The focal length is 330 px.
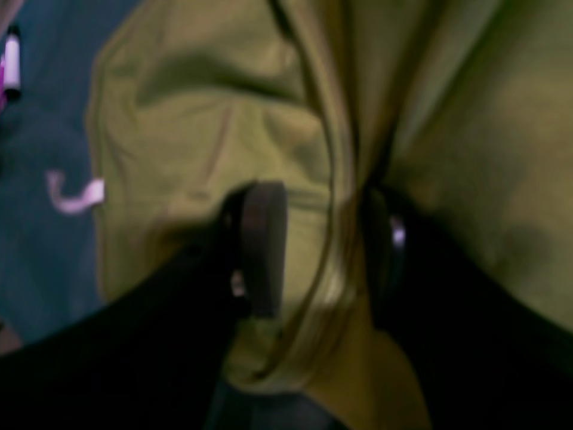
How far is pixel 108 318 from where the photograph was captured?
0.062m

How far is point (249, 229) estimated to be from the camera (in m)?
0.087

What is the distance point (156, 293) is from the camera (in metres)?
0.068

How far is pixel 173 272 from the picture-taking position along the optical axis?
7.4cm

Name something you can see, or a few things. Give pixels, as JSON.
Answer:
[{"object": "t-shirt", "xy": [535, 178]}]

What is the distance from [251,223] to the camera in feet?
0.287
